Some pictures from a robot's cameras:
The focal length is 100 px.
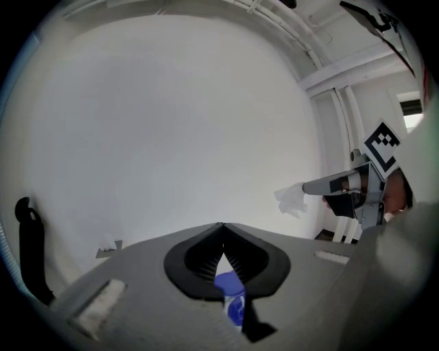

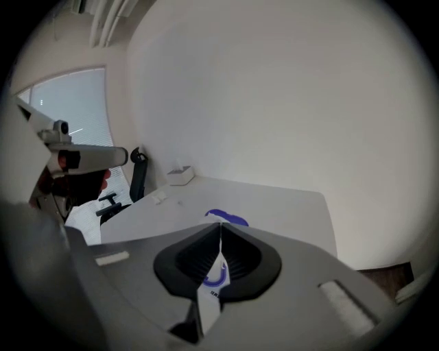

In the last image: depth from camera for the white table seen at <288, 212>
10.6 inches.

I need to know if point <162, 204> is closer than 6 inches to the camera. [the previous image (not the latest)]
No.

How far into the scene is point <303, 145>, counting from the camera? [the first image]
29.3 inches.

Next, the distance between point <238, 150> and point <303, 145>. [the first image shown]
27.2 inches.

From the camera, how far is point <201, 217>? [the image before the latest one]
17.2 inches.

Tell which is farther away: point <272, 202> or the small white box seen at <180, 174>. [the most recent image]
The small white box seen at <180, 174>.

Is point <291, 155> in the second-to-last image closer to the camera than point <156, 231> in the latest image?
No.

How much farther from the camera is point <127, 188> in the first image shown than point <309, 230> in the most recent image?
4.9 inches.

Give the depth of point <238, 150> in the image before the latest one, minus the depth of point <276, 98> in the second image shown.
9.2 inches.

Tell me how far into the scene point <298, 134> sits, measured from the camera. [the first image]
28.1 inches.

